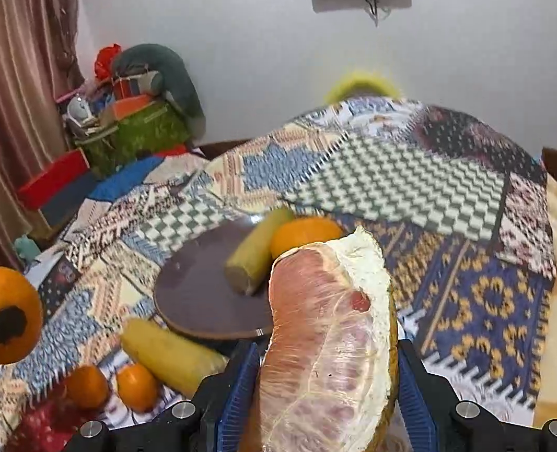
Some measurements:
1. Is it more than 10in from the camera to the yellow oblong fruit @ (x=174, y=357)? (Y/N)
N
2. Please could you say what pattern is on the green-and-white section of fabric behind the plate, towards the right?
Checked squares
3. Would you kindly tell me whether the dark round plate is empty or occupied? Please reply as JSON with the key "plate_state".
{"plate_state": "occupied"}
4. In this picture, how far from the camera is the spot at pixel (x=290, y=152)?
about 20.6in
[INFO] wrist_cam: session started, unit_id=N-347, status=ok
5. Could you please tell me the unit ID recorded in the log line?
N-347
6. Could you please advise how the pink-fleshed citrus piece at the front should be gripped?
Gently, to avoid crushing it
